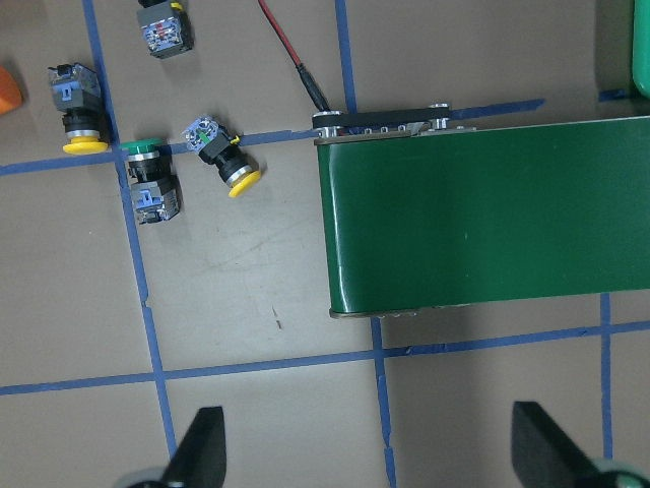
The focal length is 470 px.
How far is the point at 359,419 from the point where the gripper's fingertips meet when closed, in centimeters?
38.5

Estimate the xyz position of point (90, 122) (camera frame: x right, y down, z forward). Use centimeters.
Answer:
(-22.3, -11.6, 44.4)

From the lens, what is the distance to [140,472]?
539mm

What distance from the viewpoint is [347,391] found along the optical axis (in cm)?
51.5

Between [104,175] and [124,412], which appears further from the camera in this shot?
[124,412]

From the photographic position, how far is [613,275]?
0.415 meters

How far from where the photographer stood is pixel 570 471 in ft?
0.360

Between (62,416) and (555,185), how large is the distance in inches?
22.17

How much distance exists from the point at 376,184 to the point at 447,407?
0.271 meters

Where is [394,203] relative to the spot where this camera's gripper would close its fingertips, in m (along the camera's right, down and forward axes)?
(0.045, -0.094, 0.246)

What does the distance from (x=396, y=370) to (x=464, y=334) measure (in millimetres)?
82

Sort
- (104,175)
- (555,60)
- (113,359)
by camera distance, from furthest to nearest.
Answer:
(113,359), (104,175), (555,60)

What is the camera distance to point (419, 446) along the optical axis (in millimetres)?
526

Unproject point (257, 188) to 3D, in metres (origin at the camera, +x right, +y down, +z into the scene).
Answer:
(-0.072, -0.058, 0.480)

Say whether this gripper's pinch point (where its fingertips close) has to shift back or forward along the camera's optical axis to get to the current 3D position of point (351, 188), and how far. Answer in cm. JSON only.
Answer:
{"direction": "forward", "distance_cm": 24.4}

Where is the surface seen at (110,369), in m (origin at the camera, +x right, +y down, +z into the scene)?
(-0.239, 0.136, 0.516)

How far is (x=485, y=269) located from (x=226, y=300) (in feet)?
0.864

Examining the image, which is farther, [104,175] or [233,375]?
[233,375]

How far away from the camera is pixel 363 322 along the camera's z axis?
19.73 inches

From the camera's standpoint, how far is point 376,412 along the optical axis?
1.703 feet

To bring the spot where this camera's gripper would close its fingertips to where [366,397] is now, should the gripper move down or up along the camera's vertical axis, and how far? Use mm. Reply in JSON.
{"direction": "down", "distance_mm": 108}

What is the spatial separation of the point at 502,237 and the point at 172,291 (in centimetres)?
33.4

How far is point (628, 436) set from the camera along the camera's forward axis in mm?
518

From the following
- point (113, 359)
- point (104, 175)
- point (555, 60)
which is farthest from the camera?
point (113, 359)

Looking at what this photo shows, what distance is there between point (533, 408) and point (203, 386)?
17.39 inches

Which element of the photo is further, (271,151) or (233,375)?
(233,375)

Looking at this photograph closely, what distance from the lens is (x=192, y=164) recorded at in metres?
0.478
